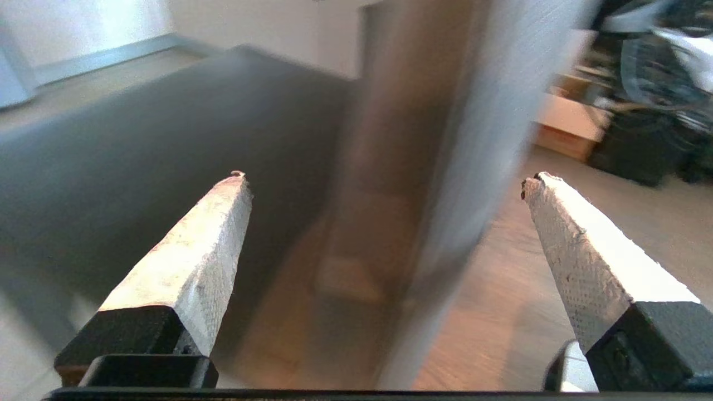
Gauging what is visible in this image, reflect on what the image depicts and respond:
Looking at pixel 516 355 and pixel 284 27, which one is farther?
pixel 284 27

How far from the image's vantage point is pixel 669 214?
4.214ft

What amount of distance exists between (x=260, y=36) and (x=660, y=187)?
175.7 centimetres

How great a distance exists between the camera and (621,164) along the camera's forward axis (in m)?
1.383

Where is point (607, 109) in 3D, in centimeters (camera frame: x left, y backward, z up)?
(-93.8, -135.8, 36.2)

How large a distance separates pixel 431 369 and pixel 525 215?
2.280 feet

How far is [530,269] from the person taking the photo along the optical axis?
1.064 metres

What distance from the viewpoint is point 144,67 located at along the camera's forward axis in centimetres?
186.1

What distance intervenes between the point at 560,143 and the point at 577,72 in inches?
15.83

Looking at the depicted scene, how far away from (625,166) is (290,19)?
4.734ft

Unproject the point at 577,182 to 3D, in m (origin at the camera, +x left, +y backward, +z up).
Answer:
(-0.838, -1.386, 0.090)

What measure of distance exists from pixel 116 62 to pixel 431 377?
6.325 feet

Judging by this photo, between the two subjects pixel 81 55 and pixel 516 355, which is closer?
pixel 516 355

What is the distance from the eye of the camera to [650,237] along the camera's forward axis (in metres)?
1.183

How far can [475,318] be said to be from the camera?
0.920m

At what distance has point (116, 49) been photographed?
1.694 meters

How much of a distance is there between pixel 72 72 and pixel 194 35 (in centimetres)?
54.2

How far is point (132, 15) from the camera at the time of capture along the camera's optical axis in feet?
5.573

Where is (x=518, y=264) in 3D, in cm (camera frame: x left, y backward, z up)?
(-47.6, -108.0, -17.2)

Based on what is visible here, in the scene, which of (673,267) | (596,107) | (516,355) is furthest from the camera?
(596,107)

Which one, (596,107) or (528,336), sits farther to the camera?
(596,107)

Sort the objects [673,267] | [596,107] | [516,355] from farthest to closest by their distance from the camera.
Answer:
[596,107], [673,267], [516,355]

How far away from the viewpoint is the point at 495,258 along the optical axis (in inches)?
42.83
